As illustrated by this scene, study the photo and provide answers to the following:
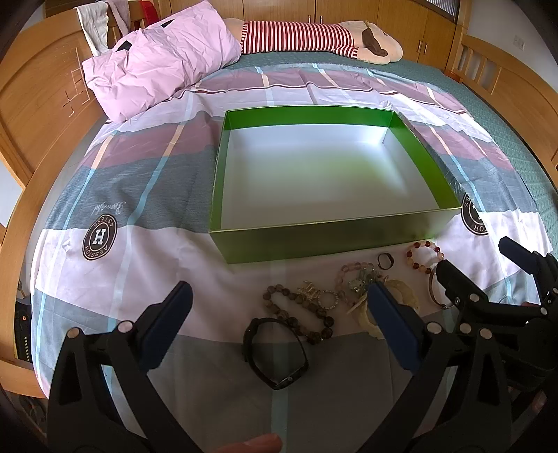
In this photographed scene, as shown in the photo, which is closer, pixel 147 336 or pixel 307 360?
pixel 147 336

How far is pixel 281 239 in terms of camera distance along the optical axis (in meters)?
0.191

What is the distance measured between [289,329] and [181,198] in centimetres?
22.5

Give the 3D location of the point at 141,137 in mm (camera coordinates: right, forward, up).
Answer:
(-313, 386, 193)

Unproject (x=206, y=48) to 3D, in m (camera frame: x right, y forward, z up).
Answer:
(-0.237, 0.497, 0.564)

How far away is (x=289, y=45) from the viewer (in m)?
0.720

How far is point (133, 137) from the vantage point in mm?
389

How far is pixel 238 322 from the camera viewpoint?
0.196 meters

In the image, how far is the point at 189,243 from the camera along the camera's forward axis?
0.794 ft

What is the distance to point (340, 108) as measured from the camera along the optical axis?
28.9cm

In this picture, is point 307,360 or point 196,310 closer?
point 307,360

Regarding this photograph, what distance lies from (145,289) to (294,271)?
0.578 feet

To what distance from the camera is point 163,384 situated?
15.1 cm

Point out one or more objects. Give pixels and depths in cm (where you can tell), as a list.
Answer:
- bed (146, 195): 28.8 cm
- empty green box (324, 243): 20.8 cm
- brown bead bracelet (295, 308)
- black watch (276, 352): 17.9 cm

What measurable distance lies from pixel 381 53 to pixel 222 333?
111.7 centimetres

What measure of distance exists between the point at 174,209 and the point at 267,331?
0.652ft

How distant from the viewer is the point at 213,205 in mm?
189

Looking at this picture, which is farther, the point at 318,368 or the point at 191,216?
the point at 191,216
